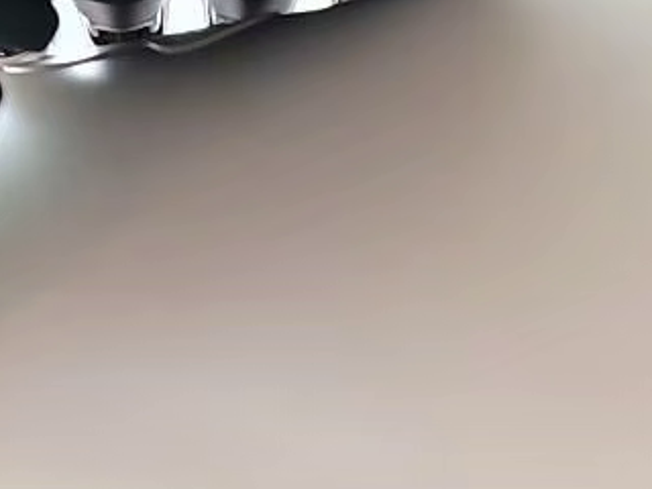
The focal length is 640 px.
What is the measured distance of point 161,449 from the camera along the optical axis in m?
0.077

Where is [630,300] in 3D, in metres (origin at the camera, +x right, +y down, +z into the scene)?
(0.030, 0.006, 0.074)

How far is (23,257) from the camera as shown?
80mm

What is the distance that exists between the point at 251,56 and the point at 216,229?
24 mm

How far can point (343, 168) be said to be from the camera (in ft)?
0.260

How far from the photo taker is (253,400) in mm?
76

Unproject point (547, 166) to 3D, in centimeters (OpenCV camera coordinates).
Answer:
(2.3, -0.8, 7.7)

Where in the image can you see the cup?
(331, 345)

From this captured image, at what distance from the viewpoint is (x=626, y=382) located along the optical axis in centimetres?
7.4

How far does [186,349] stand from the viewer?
3.01 inches

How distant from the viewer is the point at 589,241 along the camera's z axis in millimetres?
75

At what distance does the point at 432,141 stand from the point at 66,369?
0.174 feet

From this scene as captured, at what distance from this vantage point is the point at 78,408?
7.8 cm

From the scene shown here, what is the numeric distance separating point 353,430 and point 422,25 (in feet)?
0.160

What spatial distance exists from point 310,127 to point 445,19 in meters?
0.020
